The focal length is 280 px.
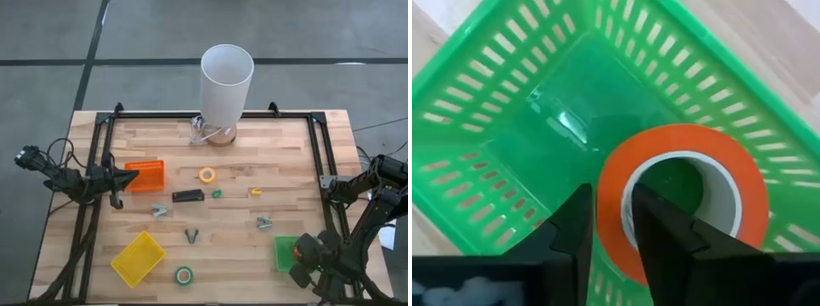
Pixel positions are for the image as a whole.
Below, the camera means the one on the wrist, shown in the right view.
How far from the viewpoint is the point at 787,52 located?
155mm

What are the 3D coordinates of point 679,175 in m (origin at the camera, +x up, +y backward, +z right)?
(-0.011, -0.142, 0.032)

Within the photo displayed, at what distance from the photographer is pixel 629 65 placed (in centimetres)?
14.7

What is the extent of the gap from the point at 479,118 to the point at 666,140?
3.89 inches

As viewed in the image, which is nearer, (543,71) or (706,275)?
(706,275)

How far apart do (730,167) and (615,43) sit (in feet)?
0.276

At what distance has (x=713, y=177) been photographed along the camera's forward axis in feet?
0.389

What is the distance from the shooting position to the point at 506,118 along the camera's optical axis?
0.490ft

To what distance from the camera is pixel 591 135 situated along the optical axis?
5.97 inches

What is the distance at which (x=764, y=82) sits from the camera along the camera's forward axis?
0.513 feet

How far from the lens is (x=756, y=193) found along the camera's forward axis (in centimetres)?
11.0

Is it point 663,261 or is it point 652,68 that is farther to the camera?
point 652,68

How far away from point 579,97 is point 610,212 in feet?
0.240

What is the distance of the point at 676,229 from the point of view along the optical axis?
7.2 cm

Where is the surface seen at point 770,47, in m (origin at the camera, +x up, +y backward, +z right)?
(0.057, -0.154, 0.082)

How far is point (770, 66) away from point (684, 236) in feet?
0.419
